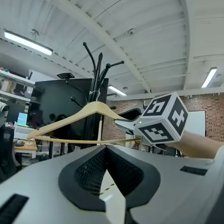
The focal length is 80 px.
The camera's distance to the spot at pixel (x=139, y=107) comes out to 24 centimetres.
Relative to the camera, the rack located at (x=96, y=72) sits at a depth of 47 centimetres.
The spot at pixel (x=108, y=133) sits 468 centimetres from the camera.
